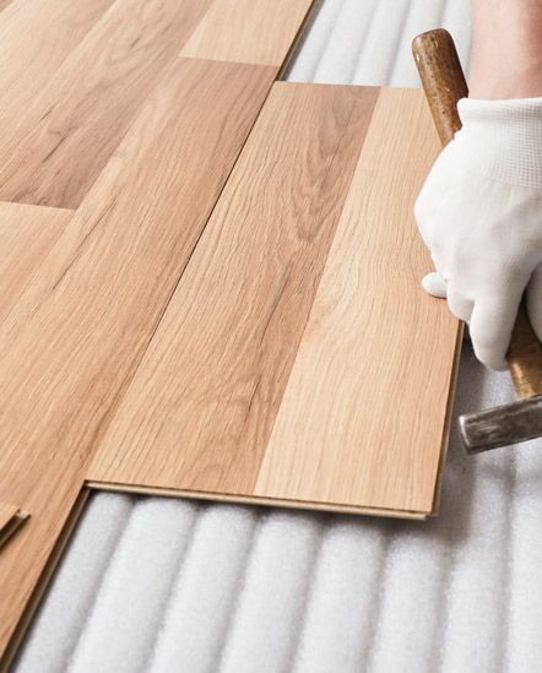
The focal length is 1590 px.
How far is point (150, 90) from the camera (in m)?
1.426
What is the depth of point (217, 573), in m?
0.936
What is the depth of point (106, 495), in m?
0.985
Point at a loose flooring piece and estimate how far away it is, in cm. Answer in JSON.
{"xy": [301, 323], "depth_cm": 109.1}
